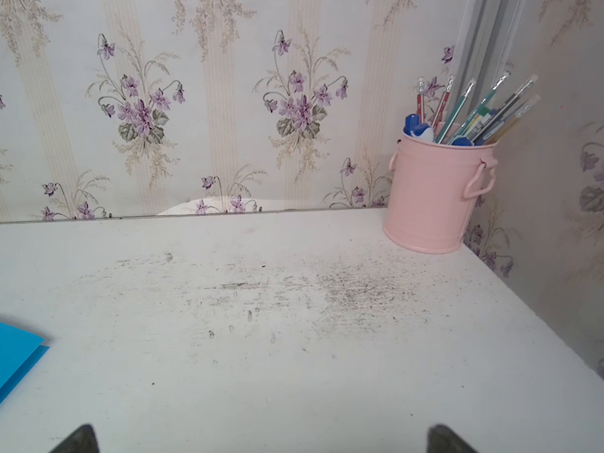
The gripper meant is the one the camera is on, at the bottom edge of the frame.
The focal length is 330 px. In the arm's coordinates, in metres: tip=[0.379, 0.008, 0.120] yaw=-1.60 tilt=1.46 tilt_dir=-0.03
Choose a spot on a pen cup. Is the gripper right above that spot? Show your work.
Pen cup: at (437, 192)
Going straight down, the gripper lands: below the image
Error right in the image ≈ 0.198 m
Error up in the image ≈ 0.290 m
Image right, in the arm's axes = (cos(yaw), sin(yaw)) = (cos(-1.60), sin(-1.60)) = (-0.029, -1.000)
Image up, in the arm's axes = (-sin(yaw), cos(yaw)) = (1.000, -0.029)
Move = error right * image right + error up * image up = 0.198 * (-0.029, -1.000) + 0.290 * (1.000, -0.029) = (0.284, -0.206) m
Goal = tip + move = (0.379, 0.008) + (0.284, -0.206) = (0.663, -0.198) m
Length of the move = sqrt(0.284^2 + (-0.206)^2) = 0.351 m
Lined up (within 0.02 m)? 0.351 >= 0.02, so no
